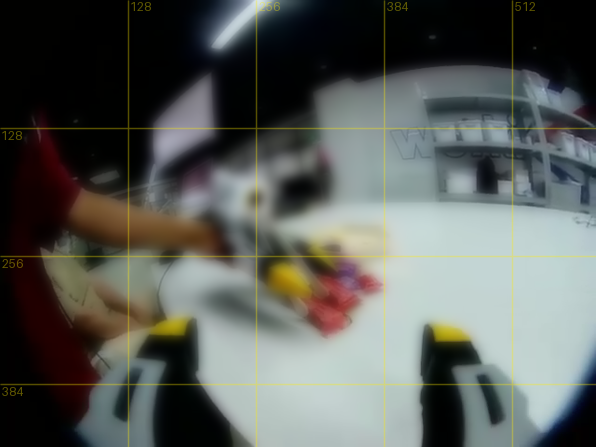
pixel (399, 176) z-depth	239.9 cm
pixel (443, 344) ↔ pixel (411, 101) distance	296.8 cm
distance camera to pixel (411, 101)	193.5 cm
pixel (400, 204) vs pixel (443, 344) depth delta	95.7 cm
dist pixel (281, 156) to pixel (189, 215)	363.3 cm
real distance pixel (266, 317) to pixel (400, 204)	102.1 cm
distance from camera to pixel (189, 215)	75.6 cm
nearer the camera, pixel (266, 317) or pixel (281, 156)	pixel (266, 317)
